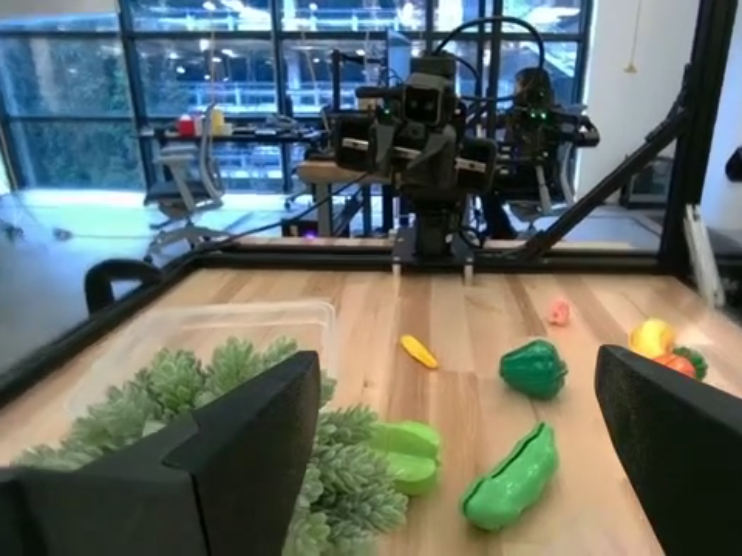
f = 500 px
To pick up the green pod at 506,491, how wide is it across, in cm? about 2.9 centimeters
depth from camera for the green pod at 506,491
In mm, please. about 298 millimeters
